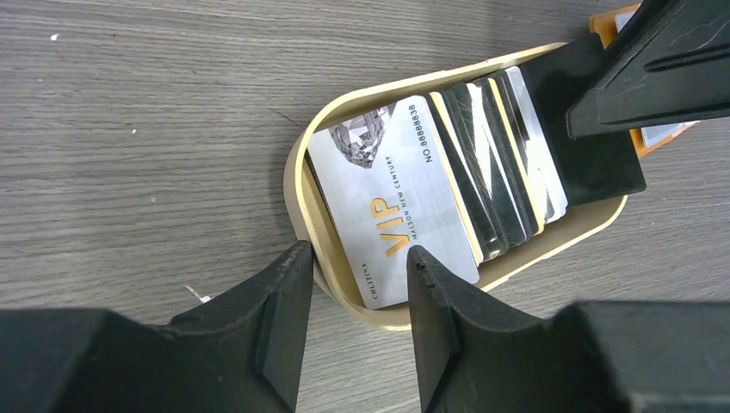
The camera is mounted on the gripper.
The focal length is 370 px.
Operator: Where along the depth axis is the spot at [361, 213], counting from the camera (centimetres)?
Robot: About 16.1 cm.
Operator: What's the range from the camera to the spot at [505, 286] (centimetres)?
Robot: The spot at [505, 286] sits about 22.8 cm away.
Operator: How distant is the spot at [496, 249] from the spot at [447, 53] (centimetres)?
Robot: Close to 11.8 cm.
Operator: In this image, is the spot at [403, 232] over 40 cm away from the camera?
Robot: no
